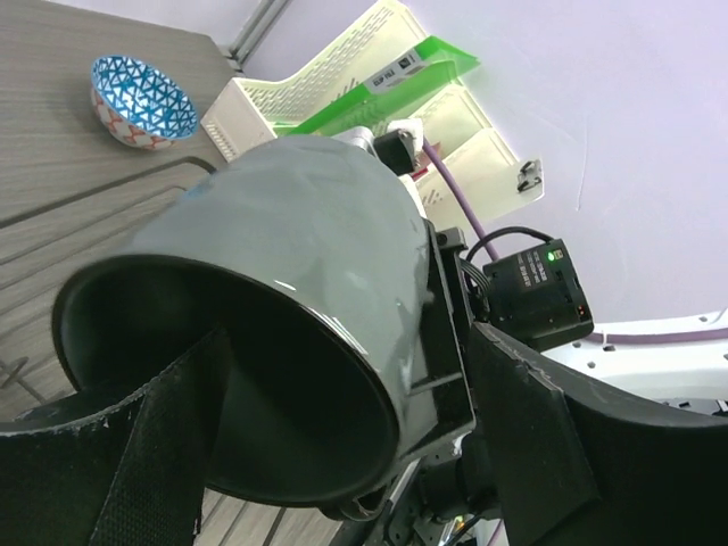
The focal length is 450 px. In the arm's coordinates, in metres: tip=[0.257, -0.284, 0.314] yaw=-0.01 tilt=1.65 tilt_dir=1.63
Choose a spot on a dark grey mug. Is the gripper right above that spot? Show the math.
Dark grey mug: at (308, 251)
Spot straight below the gripper: (355, 330)
Gap right in the picture ≈ -0.041 m
Gap up in the picture ≈ -0.017 m, after correcting for the viewing angle (in raw pixels, the point is above the landing spot)
Picture right, in the arm's axes = (cos(yaw), sin(yaw)) = (cos(-0.01), sin(-0.01)) = (1.000, -0.010)
Picture up, in the arm's axes = (-sin(yaw), cos(yaw)) = (0.010, 1.000)
Move = gap right × picture right + gap up × picture up = -0.041 × (1.000, -0.010) + (-0.017) × (0.010, 1.000) = (-0.041, -0.017) m
Goal = tip + move = (0.257, -0.284) + (-0.041, -0.017) = (0.216, -0.301) m
Length of the move = √((-0.041)² + (-0.017)²) = 0.044 m
Lined up (within 0.02 m)? 0.044 ≥ 0.02, so no
